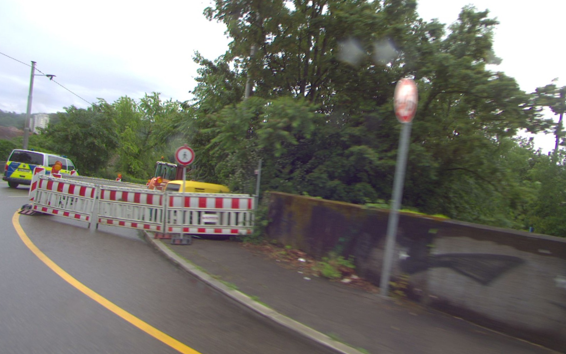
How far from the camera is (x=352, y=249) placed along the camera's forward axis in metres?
5.97

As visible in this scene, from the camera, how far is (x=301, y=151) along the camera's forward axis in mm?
11737

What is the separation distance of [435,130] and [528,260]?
632cm

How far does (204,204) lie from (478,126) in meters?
6.88

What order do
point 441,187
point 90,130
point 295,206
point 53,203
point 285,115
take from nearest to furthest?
point 295,206, point 285,115, point 53,203, point 441,187, point 90,130

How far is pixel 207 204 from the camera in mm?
8639

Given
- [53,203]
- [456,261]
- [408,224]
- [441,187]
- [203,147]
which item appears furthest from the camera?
[203,147]

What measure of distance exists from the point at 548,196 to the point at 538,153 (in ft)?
47.3

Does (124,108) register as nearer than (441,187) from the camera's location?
No

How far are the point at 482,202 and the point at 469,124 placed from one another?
5468 mm

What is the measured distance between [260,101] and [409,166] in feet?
17.3

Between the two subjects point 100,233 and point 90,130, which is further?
point 90,130

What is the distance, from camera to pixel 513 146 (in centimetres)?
1431

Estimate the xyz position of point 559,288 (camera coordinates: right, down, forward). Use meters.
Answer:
(3.09, 1.20, 3.75)

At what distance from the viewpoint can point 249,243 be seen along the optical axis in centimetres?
839

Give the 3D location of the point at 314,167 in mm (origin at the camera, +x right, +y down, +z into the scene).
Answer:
(987, -289, 10899)

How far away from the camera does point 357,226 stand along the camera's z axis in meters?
5.94

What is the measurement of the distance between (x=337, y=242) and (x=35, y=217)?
27.8ft

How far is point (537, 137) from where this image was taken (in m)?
9.55

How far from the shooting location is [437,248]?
4.73 metres

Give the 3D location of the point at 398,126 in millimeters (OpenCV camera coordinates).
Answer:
(2955, -1222, 8818)

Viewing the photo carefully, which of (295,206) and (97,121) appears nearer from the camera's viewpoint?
(295,206)

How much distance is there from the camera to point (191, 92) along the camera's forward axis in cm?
1291
